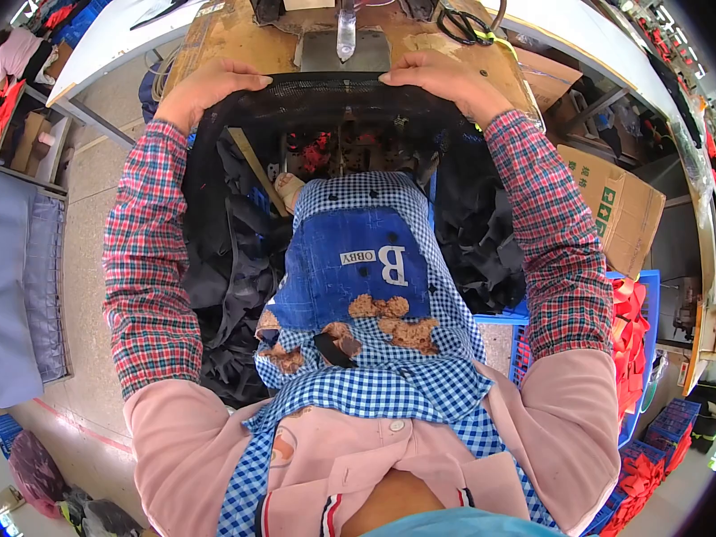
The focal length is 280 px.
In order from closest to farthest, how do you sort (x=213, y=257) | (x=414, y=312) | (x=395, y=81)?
(x=395, y=81) → (x=414, y=312) → (x=213, y=257)

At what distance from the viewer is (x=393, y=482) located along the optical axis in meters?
0.149

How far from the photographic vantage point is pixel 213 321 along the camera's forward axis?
796 mm

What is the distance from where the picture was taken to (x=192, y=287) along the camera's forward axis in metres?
0.684

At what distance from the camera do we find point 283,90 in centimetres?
28.5

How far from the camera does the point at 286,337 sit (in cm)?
43.1

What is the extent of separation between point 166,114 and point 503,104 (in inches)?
13.50

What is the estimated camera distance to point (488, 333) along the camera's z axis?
105.9cm

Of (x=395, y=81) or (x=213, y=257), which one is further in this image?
(x=213, y=257)

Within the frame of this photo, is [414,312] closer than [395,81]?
No

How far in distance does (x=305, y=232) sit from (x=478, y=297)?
25.01 inches

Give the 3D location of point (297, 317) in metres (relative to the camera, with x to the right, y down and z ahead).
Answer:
(-0.094, 0.077, 0.422)

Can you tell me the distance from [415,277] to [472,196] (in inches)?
16.53

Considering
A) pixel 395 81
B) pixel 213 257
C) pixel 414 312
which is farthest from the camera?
pixel 213 257

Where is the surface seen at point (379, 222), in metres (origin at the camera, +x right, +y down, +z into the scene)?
(0.033, -0.070, 0.421)

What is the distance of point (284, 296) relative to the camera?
0.427 metres

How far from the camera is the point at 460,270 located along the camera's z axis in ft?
2.583

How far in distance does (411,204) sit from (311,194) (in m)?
0.168

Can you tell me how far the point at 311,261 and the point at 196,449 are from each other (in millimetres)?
308

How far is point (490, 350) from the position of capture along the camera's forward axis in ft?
3.482

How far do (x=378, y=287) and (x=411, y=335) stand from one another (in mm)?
93

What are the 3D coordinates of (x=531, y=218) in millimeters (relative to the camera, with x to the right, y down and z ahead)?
(192, -55, 257)
